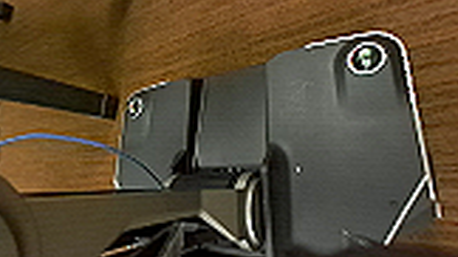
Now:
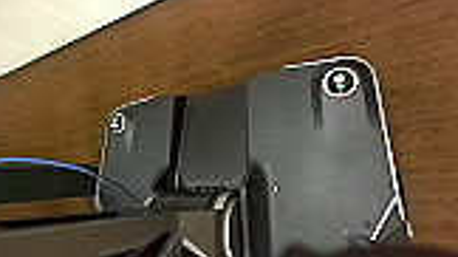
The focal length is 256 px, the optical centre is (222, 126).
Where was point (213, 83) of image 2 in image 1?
[229, 65]
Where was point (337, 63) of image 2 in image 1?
[364, 39]
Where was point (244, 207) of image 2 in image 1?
[265, 187]
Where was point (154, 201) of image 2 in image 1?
[173, 183]
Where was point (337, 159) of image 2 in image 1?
[363, 139]
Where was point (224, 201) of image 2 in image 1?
[246, 182]
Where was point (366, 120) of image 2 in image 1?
[393, 95]
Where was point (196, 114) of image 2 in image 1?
[213, 96]
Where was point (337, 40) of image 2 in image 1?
[364, 15]
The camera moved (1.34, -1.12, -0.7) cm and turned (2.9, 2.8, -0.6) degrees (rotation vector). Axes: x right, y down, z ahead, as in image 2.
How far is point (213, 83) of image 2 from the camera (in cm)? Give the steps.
Match in image 1: (229, 65)
Lens distortion: small
With the camera's turn undone = (229, 65) rotated by (-2.9, -2.8, 0.6) degrees = (217, 79)
Disparity in x = 217 - 213 = 4 px, too small to triangulate
Estimated depth ≈ 74.9 cm
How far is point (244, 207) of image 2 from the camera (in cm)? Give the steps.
Match in image 1: (265, 187)
Lens distortion: small
With the camera's turn undone = (265, 187) rotated by (-2.9, -2.8, 0.6) degrees = (252, 201)
Disparity in x = 252 - 244 = 8 px, too small to triangulate
Estimated depth ≈ 42.3 cm
